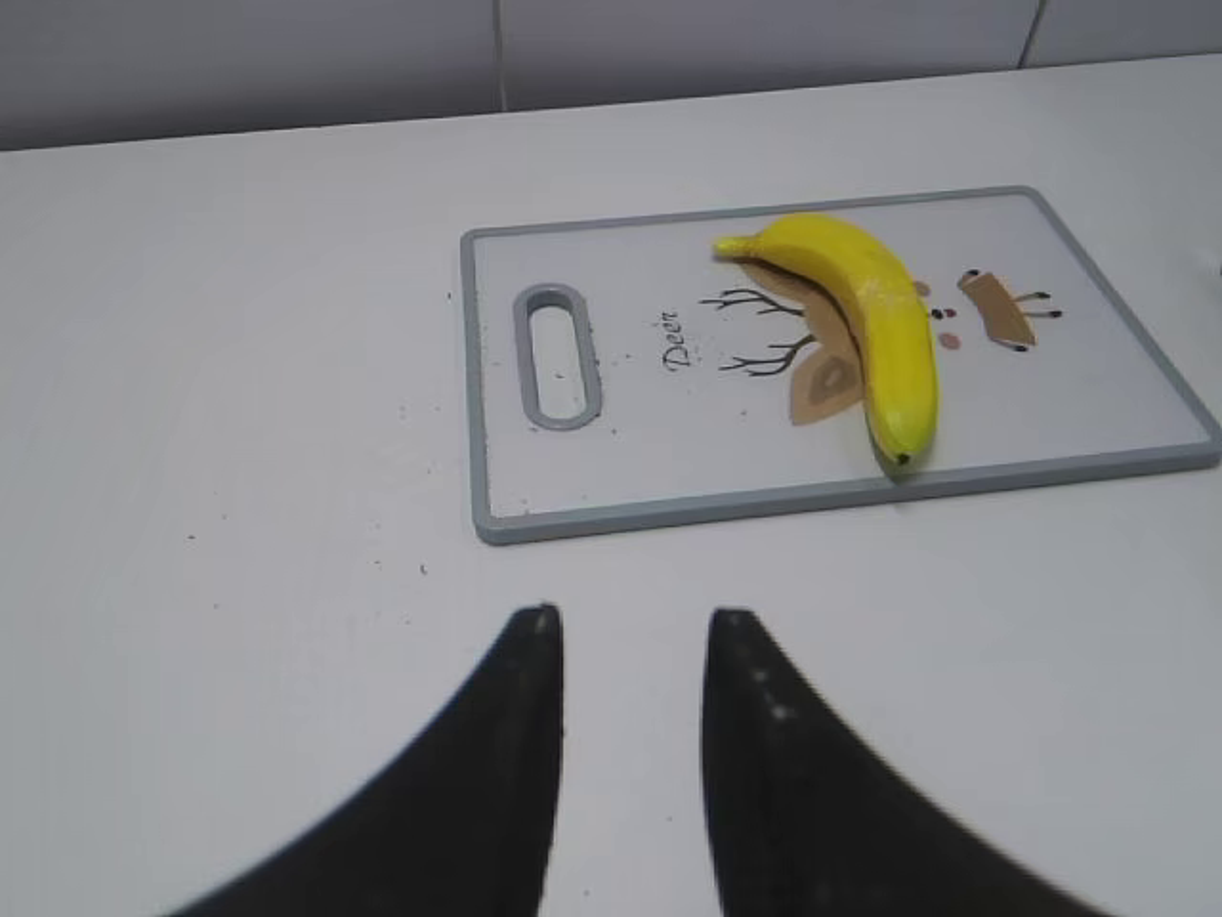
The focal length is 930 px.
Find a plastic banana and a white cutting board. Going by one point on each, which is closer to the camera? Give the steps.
Plastic banana: at (816, 247), depth ~ 49.5 cm
White cutting board: at (690, 444), depth ~ 44.1 cm
Depths: 44.1 < 49.5
Answer: white cutting board
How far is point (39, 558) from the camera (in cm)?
40.1
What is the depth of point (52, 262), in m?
0.529
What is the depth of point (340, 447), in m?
0.444
